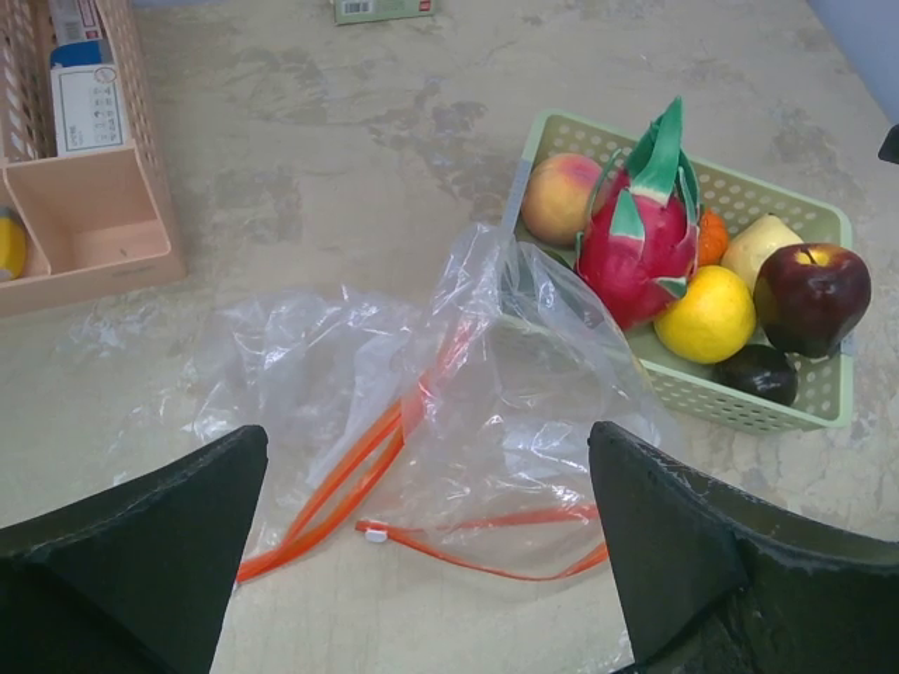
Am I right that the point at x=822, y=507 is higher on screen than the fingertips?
No.

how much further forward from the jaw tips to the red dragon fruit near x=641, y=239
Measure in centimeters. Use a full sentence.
Along where the gripper points, the separation between its tips and the red dragon fruit near x=641, y=239 is 24.0 cm.

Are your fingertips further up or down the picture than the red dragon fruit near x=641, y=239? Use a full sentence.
In the picture, the fingertips appear further down.

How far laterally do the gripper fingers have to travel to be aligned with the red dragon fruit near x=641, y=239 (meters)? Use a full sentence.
For the fingers to line up with the red dragon fruit near x=641, y=239, the hand should shift 0.144 m right.

